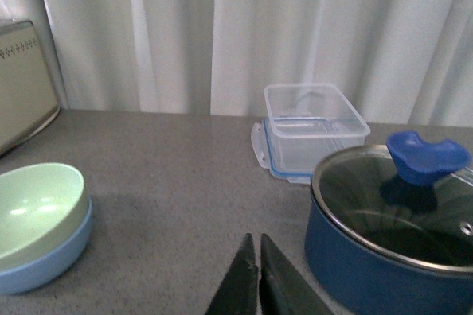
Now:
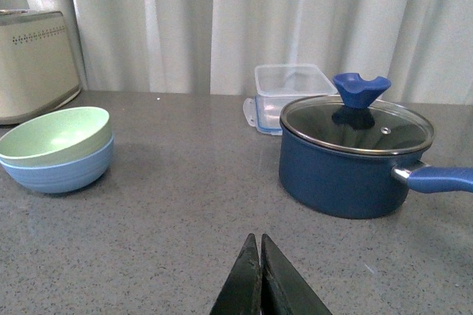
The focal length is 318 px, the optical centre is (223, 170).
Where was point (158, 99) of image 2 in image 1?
[149, 122]
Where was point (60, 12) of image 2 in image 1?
[29, 21]
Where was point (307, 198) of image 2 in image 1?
[349, 301]
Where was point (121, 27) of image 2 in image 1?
[105, 37]
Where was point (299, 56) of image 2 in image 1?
[315, 73]
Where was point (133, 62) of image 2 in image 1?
[120, 77]
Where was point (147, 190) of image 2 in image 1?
[137, 279]
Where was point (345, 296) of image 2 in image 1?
out of view
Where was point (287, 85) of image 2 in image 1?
[301, 105]
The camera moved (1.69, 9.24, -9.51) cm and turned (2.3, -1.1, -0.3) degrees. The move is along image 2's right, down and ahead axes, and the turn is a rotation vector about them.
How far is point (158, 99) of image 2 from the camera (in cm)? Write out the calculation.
In image 1: (149, 122)
Lens distortion: small
Corrected for the turn = (149, 122) rotated by (-2.3, 1.1, 0.3) degrees = (156, 135)
Shift in y = 135 - 99 = 36 px
Pixels from centre = 135 - 170 = -35 px
Depth = (focal length * move down - pixels from centre * move ahead) / shift = (318 * 9.24 - (-35) * (-9.51)) / 36 = (2938.32 - 332.85) / 36 = 2605.47 / 36 = 72.4 cm
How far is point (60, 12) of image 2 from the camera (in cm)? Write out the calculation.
In image 1: (29, 21)
Lens distortion: small
Corrected for the turn = (29, 21) rotated by (-2.3, 1.1, 0.3) degrees = (41, 37)
Shift in y = 37 - 12 = 25 px
Pixels from centre = 37 - 170 = -133 px
Depth = (focal length * move down - pixels from centre * move ahead) / shift = (318 * 9.24 - (-133) * (-9.51)) / 25 = (2938.32 - 1264.83) / 25 = 1673.49 / 25 = 66.9 cm
